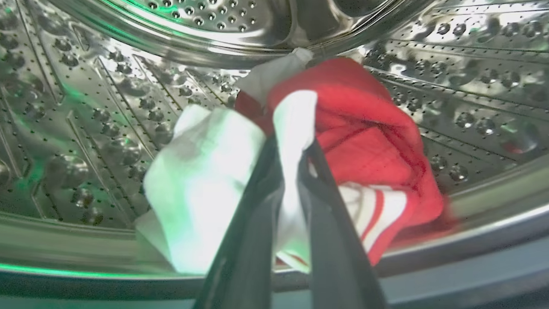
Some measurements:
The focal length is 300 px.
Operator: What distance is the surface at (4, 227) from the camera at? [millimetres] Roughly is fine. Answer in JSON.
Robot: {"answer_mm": 126}
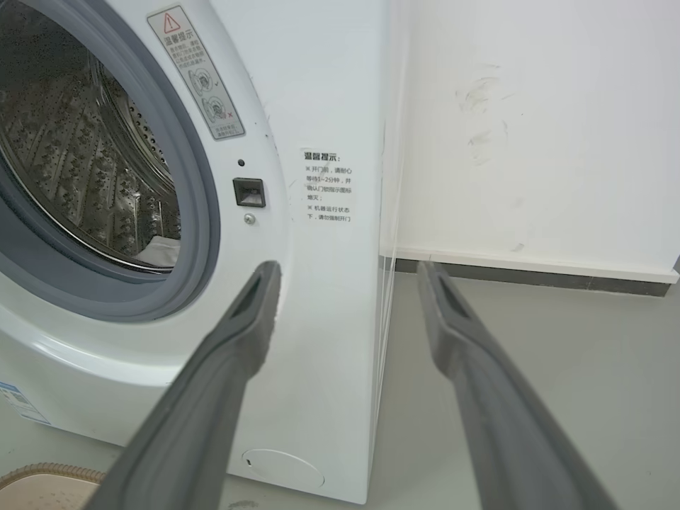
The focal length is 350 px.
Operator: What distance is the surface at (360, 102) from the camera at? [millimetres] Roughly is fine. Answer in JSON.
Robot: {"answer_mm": 191}
